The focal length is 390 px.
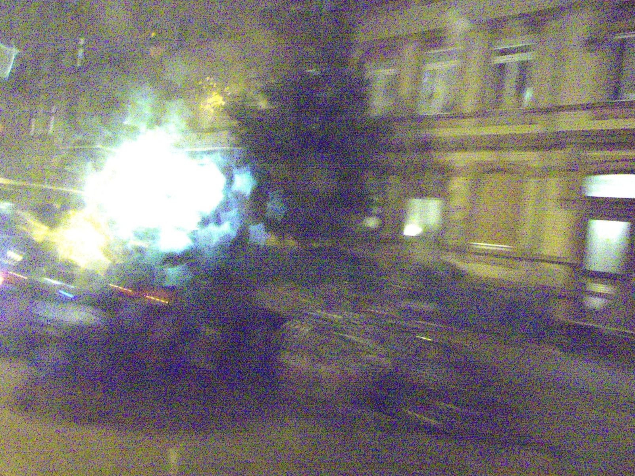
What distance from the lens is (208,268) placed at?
408 cm

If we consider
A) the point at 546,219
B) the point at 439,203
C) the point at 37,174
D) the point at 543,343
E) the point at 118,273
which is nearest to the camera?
the point at 118,273

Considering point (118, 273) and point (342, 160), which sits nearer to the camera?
point (118, 273)

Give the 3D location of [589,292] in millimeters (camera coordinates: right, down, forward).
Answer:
(6613, 1291, 9477)

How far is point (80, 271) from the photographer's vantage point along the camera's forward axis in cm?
303

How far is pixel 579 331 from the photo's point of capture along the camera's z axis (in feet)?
27.1

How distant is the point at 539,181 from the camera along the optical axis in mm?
9951

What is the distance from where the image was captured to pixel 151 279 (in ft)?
10.1

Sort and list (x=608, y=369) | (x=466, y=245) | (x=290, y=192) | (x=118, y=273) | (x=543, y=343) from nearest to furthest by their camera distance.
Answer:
(x=118, y=273), (x=608, y=369), (x=543, y=343), (x=290, y=192), (x=466, y=245)

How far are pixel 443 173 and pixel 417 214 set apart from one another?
1357mm

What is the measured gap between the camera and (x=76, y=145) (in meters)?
21.9

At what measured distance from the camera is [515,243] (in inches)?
399

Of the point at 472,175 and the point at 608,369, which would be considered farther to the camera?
the point at 472,175

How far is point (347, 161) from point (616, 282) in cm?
694

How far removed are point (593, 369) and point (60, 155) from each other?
1033 inches

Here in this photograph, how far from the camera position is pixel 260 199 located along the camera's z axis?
399 inches

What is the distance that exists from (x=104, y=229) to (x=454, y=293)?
6012 mm

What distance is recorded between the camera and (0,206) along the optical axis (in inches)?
199

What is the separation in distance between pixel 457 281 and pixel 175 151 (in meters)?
13.3

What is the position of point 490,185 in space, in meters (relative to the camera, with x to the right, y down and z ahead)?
(4.78, -1.39, 10.80)

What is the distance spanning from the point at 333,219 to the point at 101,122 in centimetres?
1736

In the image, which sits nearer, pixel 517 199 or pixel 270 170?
pixel 270 170

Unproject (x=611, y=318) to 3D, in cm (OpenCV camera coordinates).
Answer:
(698, 184, 921)
